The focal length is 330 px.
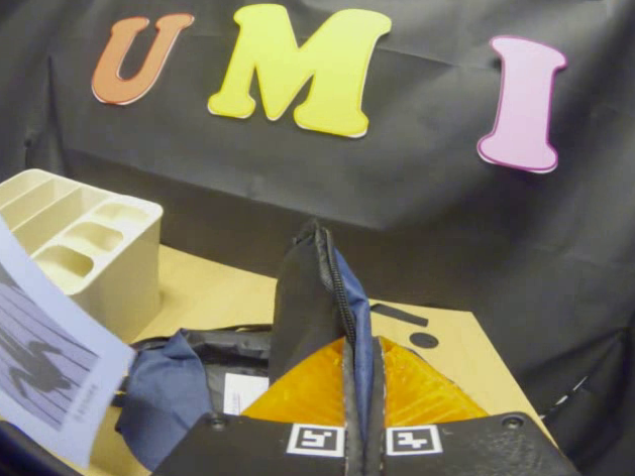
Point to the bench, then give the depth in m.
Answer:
(223, 295), 0.609 m

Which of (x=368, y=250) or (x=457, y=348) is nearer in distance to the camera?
(x=457, y=348)

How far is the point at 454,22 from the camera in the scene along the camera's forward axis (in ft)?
1.562

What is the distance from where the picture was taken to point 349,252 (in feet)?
2.109

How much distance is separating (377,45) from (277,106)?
0.783 ft

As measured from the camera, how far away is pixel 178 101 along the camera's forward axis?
0.644 m

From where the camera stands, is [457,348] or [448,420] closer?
[448,420]

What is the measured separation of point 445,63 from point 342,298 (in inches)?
22.67

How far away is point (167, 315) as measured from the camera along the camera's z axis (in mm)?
503

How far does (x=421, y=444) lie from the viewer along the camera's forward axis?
6.1 cm

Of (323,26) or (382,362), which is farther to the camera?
(323,26)

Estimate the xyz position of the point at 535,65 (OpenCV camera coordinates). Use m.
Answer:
(0.391, -0.361, 0.431)

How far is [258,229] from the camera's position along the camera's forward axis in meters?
0.669

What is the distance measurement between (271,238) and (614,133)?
0.753m

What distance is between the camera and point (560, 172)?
48.7cm

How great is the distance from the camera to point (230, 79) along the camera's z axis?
0.611m

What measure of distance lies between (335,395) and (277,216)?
0.570m

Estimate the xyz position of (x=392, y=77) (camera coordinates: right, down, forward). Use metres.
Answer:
(0.131, -0.339, 0.536)
